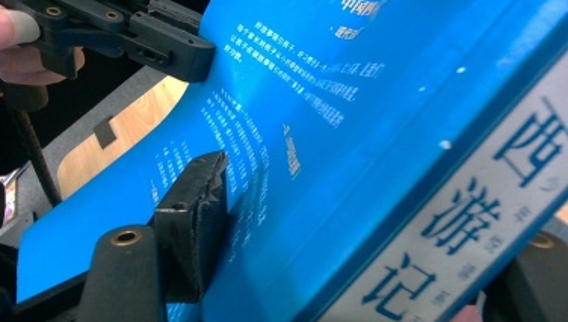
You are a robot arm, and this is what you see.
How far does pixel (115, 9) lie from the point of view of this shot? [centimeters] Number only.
17
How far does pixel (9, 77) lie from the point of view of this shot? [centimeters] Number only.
18
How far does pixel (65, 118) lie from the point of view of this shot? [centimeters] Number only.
133
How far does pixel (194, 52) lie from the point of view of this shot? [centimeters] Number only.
16
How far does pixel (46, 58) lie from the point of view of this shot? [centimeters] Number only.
16
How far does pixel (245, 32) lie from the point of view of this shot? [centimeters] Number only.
15
